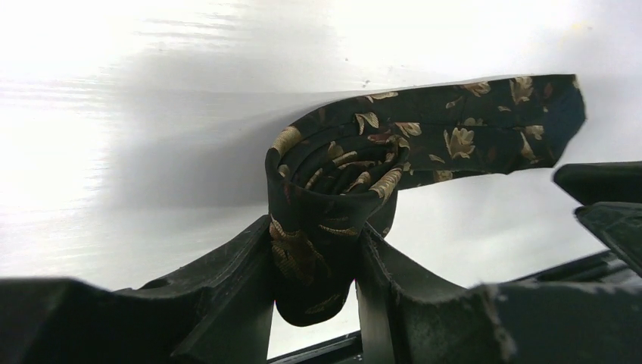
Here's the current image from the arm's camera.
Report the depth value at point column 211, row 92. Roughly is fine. About 0.16m.
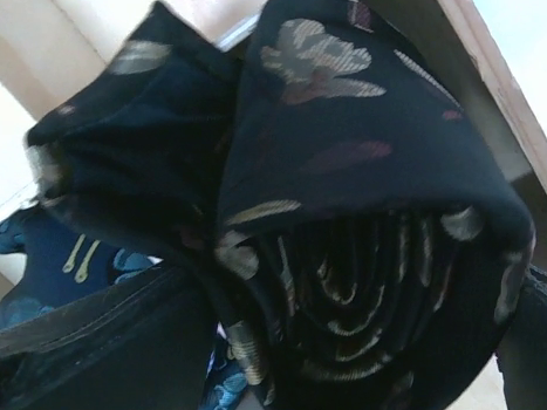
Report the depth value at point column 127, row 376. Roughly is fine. About 0.10m.
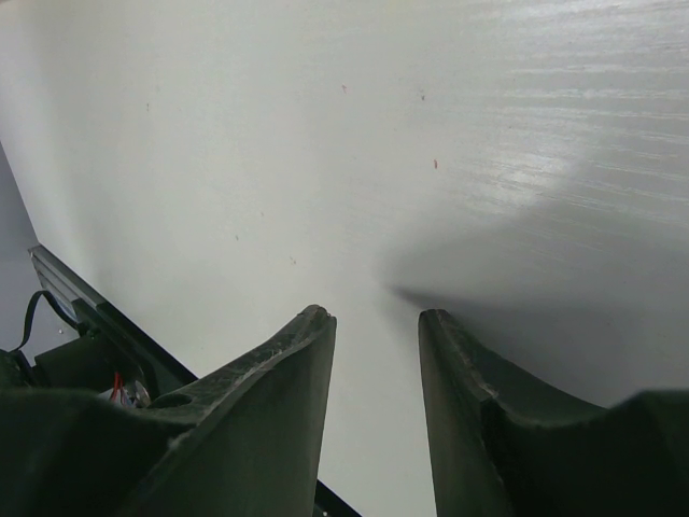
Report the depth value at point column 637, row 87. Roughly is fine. About 0.09m.
